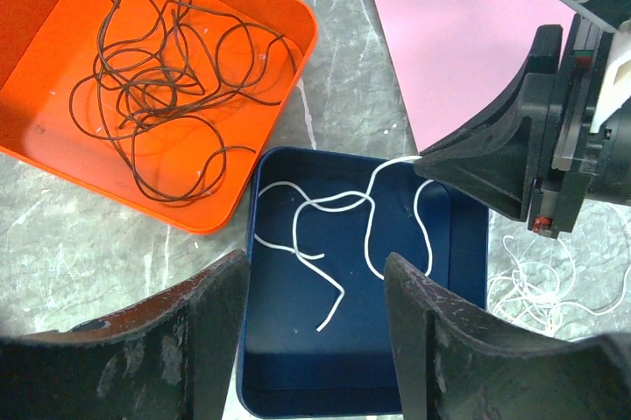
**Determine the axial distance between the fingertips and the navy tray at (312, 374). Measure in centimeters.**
1.1 cm.

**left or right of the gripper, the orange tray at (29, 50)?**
Left.

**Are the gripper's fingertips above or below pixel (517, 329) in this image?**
Above.

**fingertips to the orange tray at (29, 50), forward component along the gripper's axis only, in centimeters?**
18.0 cm.

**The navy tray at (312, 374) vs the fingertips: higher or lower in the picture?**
Lower.

